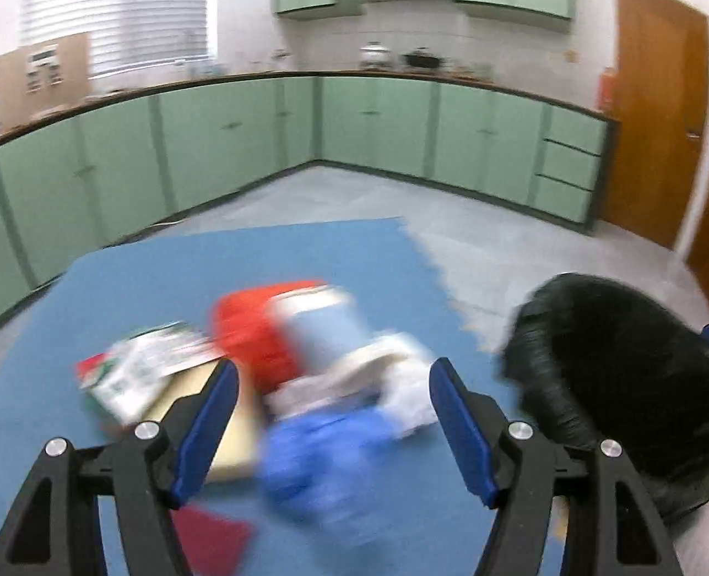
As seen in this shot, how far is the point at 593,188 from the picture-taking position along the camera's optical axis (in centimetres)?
162.5

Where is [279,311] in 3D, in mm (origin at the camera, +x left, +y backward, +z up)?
(51, -224, -16)

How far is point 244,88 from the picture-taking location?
1.715 m

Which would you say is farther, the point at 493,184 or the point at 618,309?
the point at 493,184

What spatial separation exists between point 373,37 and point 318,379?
301.8 cm

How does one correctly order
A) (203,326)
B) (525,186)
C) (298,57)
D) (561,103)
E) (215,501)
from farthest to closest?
(298,57)
(525,186)
(561,103)
(203,326)
(215,501)

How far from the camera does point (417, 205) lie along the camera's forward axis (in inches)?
77.43

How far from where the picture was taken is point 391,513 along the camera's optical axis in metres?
0.183

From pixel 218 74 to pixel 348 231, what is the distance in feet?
7.727

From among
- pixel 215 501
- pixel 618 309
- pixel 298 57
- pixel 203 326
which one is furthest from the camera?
pixel 298 57

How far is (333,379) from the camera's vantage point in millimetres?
207

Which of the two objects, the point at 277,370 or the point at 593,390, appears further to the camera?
the point at 593,390

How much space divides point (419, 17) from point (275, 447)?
2957 millimetres

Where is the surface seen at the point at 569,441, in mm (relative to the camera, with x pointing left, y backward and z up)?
(-166, -201, -117)

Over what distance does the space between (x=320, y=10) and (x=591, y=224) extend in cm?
261.6

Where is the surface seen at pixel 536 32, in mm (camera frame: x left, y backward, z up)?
(-1356, -1656, 1826)

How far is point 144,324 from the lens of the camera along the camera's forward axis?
313 millimetres

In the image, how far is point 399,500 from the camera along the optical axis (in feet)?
0.624

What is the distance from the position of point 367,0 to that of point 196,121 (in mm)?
1870

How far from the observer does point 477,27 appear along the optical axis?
1862mm

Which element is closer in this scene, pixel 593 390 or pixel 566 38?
pixel 593 390

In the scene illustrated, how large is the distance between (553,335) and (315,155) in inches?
100.86

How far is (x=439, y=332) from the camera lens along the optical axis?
321 mm
